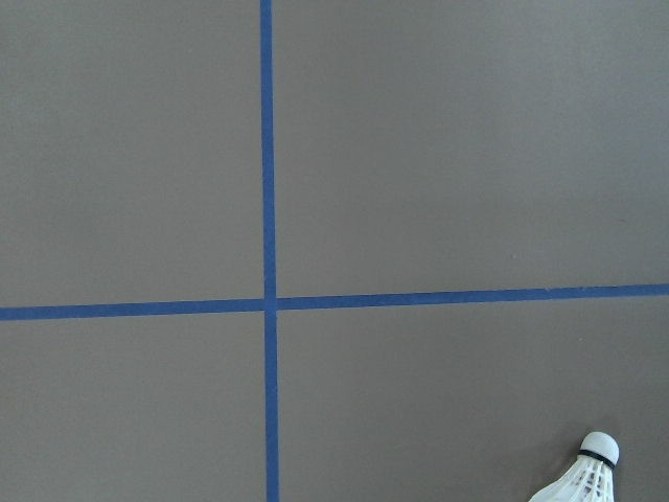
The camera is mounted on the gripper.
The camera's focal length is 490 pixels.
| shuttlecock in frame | yes |
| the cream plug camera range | no cream plug visible |
